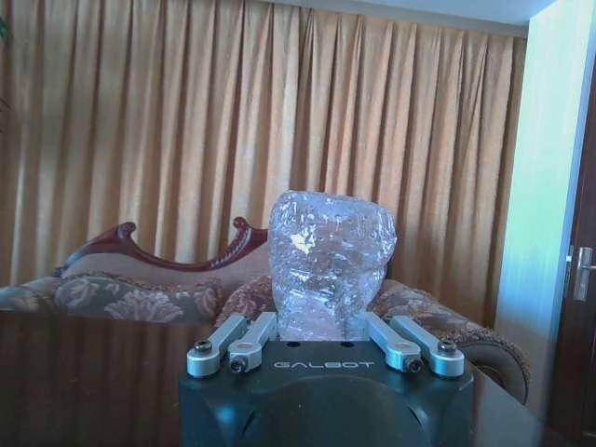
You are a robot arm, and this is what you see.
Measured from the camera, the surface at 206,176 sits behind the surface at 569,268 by 0.73 m.
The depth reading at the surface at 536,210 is 1.89 m.
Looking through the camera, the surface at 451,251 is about 2.54 m away.
